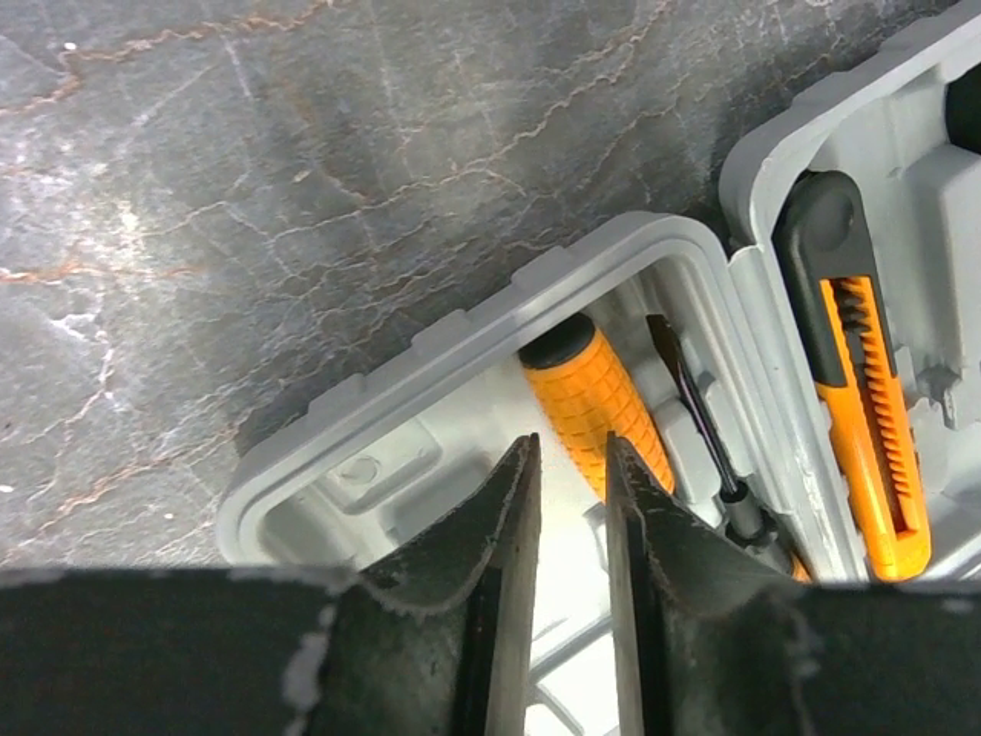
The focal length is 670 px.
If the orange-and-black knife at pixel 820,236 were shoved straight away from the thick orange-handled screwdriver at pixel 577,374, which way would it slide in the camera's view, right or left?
Right
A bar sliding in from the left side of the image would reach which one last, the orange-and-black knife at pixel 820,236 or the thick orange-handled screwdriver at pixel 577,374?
The orange-and-black knife
